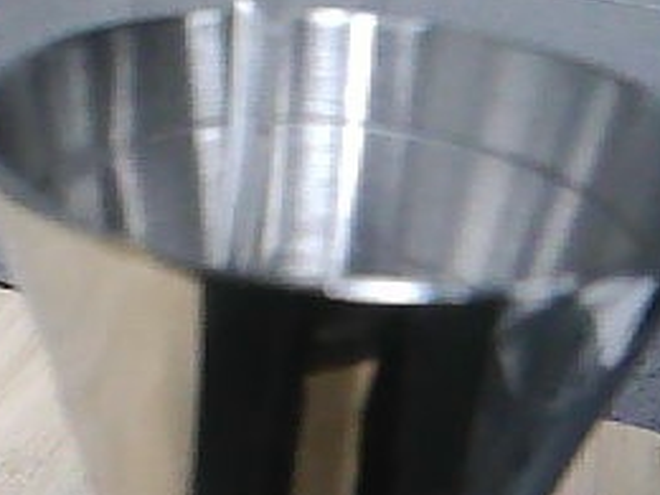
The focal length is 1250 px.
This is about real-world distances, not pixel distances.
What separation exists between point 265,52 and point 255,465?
0.058m

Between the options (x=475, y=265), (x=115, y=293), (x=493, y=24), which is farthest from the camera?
(x=493, y=24)

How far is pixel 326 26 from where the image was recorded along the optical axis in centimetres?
12.0

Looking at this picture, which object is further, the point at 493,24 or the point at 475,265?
the point at 493,24

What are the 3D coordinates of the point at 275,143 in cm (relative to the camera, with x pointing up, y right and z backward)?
(1.0, -0.5, -11.9)

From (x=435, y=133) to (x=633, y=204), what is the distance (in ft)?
0.072

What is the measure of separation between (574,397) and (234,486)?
0.064 ft

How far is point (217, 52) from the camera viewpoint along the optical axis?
0.113 metres

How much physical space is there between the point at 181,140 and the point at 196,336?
0.050 m

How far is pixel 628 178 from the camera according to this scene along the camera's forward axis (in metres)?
0.103

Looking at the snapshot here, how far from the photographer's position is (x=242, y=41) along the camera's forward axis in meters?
0.114

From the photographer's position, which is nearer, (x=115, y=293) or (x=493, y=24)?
(x=115, y=293)

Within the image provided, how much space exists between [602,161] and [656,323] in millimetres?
36

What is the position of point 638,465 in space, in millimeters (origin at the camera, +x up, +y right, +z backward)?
(-52, 73, -296)

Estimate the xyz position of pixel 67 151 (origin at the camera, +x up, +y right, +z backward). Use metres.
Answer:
(0.008, -0.021, -0.100)

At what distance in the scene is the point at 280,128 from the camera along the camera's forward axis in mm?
119

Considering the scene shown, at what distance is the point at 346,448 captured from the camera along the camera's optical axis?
6.5 cm

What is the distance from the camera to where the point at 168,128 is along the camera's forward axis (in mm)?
110

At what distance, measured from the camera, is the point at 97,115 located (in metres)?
0.103

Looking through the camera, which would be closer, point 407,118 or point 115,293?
point 115,293

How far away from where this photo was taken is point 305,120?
12.0 cm

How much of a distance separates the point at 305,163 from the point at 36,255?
0.171ft

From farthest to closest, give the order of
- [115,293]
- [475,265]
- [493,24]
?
[493,24] → [475,265] → [115,293]
